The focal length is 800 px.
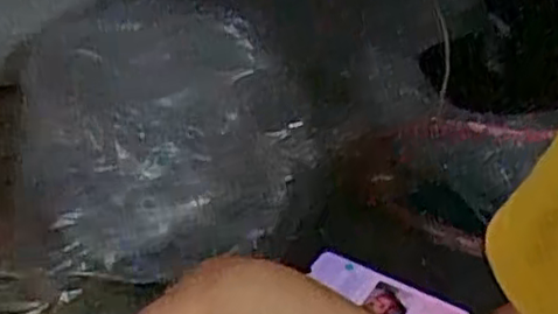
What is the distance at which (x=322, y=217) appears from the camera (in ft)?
2.571

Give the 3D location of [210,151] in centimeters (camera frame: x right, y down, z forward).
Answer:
(-6.8, -0.6, 79.7)

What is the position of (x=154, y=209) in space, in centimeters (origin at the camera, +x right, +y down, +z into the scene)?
(-11.6, 4.9, 75.4)

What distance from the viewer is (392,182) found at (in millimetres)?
789

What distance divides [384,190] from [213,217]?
6.65 inches

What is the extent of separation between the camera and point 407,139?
77.6cm

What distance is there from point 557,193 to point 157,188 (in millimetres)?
467

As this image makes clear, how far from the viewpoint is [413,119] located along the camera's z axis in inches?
30.34

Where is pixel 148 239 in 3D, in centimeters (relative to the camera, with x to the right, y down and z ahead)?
(-12.1, 7.7, 75.4)

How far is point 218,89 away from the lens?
2.660 feet

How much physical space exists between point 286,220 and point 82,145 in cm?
20.7

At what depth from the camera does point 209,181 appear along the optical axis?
762mm

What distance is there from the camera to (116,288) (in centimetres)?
75.5

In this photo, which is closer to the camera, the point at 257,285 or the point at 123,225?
the point at 257,285

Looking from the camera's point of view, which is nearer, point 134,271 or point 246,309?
point 246,309

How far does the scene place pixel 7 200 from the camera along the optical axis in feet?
2.387

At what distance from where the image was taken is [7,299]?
0.721 m

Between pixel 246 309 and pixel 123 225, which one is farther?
pixel 123 225

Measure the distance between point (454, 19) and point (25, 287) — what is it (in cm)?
44.9

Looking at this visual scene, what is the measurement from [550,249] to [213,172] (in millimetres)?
458

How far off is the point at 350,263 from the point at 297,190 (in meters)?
0.089
